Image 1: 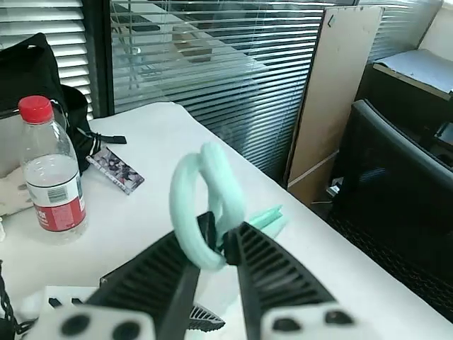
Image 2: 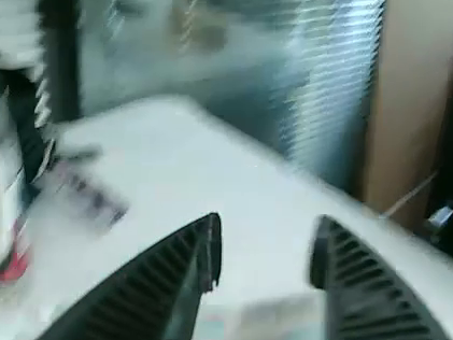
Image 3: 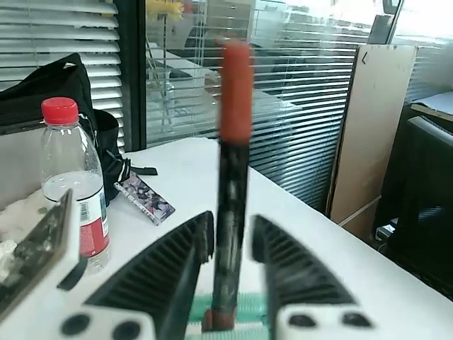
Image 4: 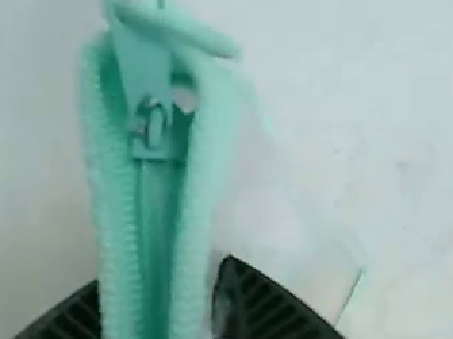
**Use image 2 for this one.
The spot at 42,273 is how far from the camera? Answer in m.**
It's 0.480m away.

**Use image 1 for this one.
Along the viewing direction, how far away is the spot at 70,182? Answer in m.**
Around 0.417m.

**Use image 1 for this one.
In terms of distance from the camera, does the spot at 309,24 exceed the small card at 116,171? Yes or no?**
yes

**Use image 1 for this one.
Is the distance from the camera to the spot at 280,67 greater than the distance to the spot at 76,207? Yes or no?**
yes

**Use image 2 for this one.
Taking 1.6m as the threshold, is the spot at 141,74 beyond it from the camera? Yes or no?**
no

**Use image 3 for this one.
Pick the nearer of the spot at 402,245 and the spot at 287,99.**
The spot at 402,245 is nearer.

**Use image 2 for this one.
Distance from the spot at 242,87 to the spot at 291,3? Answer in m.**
Roughly 0.198m in a straight line.

